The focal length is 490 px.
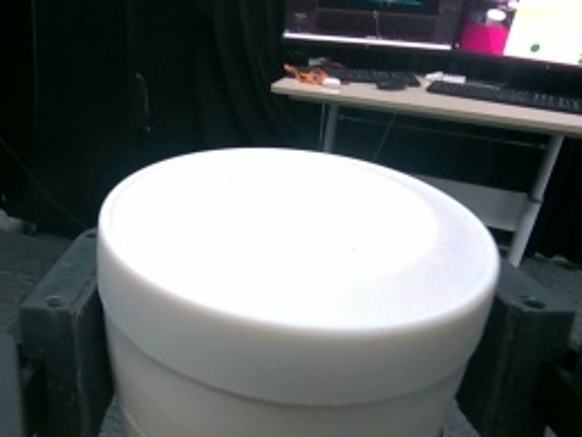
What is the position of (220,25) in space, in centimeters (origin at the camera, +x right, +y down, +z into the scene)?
(-28.1, -76.0, 190.7)

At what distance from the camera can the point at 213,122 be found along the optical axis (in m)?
2.096

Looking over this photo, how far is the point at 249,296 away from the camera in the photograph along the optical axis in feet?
0.196

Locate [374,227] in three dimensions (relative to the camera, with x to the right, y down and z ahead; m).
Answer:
(0.013, 0.001, 0.079)

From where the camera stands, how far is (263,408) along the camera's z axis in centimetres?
6.0

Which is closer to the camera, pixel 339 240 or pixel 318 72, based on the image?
pixel 339 240

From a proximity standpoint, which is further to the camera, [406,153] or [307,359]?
[406,153]

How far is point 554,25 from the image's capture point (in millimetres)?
1500

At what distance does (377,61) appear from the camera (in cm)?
168.3

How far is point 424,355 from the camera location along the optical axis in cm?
6.2

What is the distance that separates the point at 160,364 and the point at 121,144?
159.9 centimetres

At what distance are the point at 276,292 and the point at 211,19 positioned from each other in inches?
80.64

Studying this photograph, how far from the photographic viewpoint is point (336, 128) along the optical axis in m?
1.795

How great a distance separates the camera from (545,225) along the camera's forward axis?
205.4 cm

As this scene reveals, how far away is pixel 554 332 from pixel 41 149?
5.786 feet

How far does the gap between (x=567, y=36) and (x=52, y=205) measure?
169.8cm

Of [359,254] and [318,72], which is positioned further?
[318,72]

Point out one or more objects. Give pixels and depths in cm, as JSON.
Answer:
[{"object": "jar", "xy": [296, 317], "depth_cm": 5.8}]
